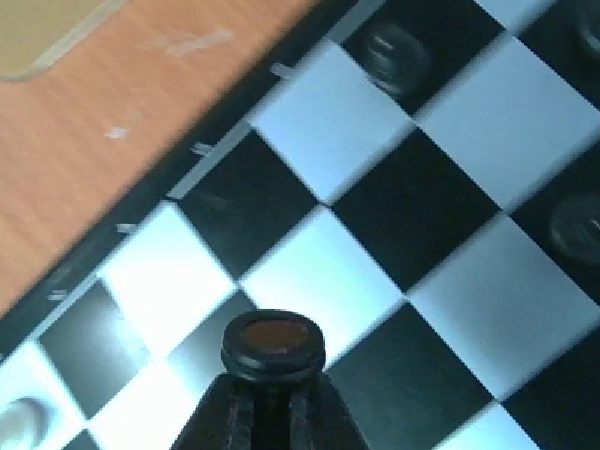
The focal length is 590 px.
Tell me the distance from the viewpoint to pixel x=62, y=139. approximately 0.199 m
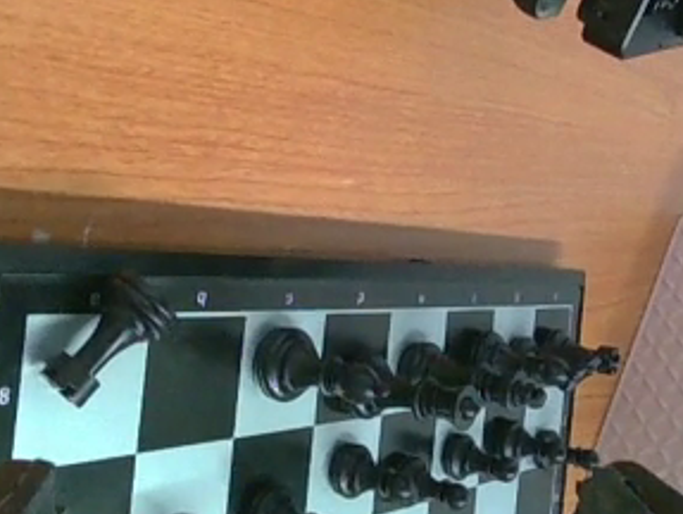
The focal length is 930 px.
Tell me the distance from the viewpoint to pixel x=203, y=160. approximately 0.246 m
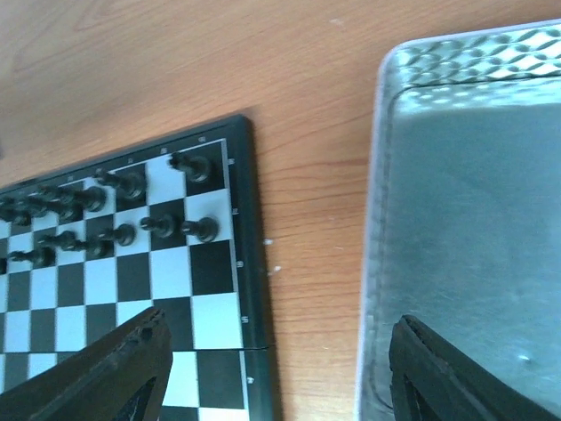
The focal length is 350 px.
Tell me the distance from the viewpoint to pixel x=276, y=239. approximately 0.216 m
